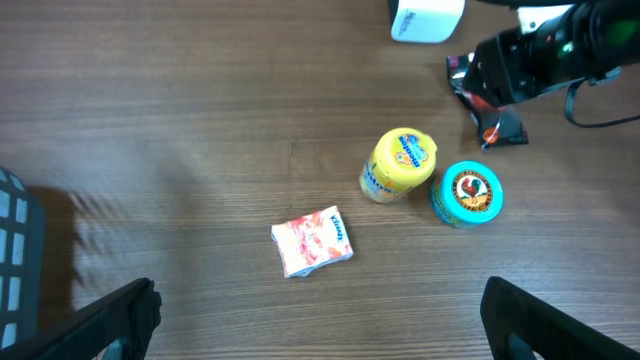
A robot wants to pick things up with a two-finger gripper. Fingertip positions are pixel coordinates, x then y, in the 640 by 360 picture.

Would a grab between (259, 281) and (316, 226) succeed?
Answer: No

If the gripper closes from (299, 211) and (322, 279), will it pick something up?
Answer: Yes

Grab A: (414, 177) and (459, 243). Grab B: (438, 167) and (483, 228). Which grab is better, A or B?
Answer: B

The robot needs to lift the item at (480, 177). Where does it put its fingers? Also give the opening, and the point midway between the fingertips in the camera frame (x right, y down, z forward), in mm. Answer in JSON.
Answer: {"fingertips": [[440, 165], [480, 232]], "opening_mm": 90, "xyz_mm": [165, 20, 382]}

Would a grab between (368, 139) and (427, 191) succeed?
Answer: Yes

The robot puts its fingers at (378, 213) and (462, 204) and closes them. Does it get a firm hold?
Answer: No

